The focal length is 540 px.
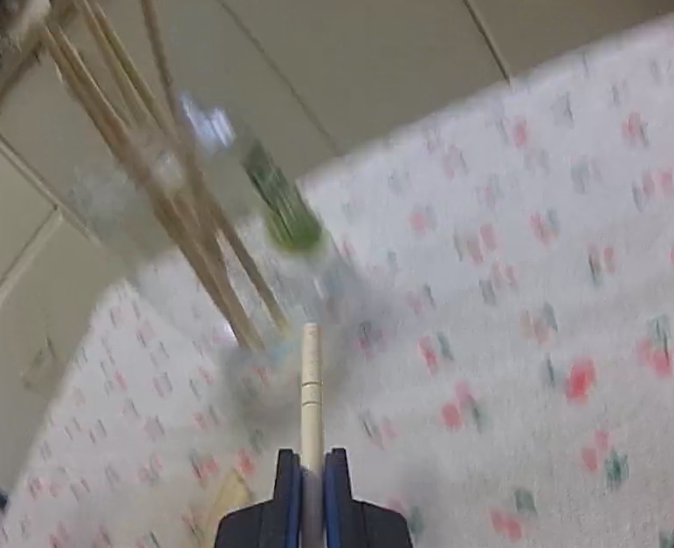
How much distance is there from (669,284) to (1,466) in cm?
127.1

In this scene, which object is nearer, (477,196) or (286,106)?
(477,196)

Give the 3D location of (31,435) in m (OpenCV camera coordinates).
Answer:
(-0.720, 0.366, 1.075)

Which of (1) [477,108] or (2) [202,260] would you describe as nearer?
(2) [202,260]

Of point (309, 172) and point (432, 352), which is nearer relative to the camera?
point (432, 352)

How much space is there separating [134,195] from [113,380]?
0.602ft

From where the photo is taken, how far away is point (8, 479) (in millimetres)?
985

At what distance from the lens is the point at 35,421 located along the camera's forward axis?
109.6cm

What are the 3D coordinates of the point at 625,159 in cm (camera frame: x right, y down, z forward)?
(12.3, -5.2, 20.3)

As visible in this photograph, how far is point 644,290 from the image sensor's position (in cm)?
15.7

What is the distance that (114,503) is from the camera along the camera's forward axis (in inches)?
9.36

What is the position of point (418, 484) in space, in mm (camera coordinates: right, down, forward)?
(26, 65, 158)

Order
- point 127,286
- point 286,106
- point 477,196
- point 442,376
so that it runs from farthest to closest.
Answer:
point 286,106
point 127,286
point 477,196
point 442,376

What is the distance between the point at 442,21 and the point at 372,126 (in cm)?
26.3

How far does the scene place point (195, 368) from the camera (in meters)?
0.284

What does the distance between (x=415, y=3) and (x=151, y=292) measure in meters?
0.800

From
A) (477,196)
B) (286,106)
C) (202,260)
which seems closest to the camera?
(202,260)

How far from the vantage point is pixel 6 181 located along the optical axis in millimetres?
1202

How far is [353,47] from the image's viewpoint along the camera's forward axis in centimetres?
91.5

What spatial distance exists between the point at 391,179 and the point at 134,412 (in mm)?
201

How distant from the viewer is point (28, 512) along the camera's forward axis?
0.276 metres

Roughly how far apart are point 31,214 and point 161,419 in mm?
1232

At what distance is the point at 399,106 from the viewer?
0.984 metres
